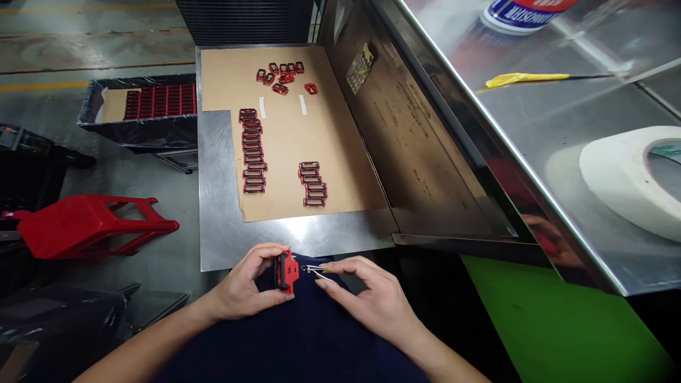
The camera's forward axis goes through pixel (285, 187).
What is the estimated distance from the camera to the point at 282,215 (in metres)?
0.502

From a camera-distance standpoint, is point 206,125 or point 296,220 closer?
point 296,220

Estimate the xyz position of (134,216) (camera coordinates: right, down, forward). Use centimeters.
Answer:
(-126.0, 31.7, 140.7)

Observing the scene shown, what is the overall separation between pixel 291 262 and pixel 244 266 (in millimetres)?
62

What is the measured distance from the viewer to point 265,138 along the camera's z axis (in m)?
0.587

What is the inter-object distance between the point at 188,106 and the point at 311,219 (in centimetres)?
88.9

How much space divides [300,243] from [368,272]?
281 mm

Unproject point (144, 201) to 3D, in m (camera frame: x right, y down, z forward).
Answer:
(-1.025, 0.135, 1.232)

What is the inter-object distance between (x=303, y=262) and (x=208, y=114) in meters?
0.716

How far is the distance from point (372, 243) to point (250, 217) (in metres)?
0.369

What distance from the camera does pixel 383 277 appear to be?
0.674ft

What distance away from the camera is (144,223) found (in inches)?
43.33

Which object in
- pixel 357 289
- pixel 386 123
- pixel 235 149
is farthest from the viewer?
pixel 235 149

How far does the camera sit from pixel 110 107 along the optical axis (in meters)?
0.769

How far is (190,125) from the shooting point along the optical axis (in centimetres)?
77.4

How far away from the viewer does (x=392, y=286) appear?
0.198m

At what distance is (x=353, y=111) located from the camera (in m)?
0.621

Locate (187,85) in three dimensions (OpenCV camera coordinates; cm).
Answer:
(-48.1, -67.3, 83.2)

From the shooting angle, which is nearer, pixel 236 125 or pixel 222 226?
pixel 222 226

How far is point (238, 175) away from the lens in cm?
54.1

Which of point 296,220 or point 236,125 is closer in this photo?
point 296,220

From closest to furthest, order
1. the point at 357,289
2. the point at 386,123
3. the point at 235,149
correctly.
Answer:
the point at 357,289 → the point at 386,123 → the point at 235,149

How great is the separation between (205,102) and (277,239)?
0.698 metres
